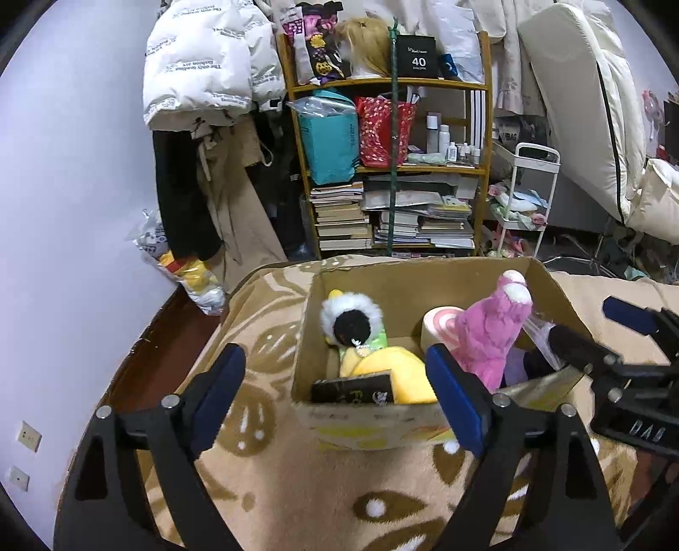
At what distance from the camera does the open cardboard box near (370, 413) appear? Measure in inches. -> 5.5 in
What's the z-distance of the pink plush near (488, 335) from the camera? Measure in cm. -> 14.5 cm
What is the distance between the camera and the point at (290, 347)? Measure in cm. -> 32.2 cm
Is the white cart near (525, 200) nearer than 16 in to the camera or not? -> Nope
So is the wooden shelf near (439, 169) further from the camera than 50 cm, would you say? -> Yep
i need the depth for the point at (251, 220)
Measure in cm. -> 90.6 cm
